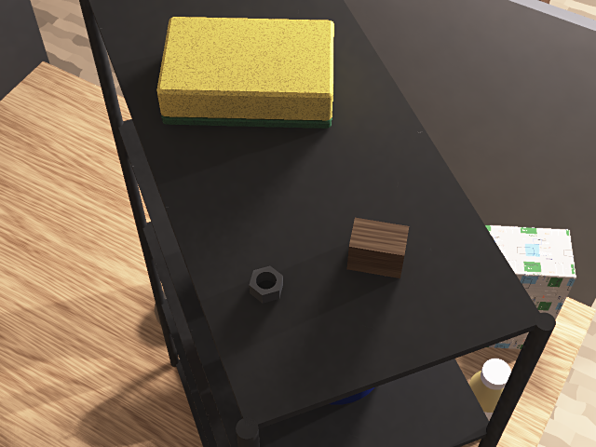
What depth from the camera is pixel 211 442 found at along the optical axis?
33.82 inches

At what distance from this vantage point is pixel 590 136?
1290 mm

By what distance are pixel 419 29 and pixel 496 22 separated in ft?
0.420

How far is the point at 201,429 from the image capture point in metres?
1.018

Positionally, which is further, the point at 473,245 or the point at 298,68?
the point at 298,68

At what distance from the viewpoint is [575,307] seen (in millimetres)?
1122

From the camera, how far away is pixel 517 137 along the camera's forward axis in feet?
4.490

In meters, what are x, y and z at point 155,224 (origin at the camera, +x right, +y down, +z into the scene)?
(-0.108, 0.001, 0.662)

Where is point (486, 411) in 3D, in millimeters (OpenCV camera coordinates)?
(205, 204, 950)

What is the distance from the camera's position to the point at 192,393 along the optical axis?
2.919 ft

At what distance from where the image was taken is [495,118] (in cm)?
136.3

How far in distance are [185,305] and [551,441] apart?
1.280 meters

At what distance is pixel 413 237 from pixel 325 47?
13.1 cm

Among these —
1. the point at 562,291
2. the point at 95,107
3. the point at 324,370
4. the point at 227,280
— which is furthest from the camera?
the point at 95,107

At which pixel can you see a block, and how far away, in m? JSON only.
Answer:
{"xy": [377, 248], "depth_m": 0.450}

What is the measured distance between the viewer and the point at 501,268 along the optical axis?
0.469 meters

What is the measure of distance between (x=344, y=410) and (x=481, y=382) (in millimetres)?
398

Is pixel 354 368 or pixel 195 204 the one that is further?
pixel 195 204
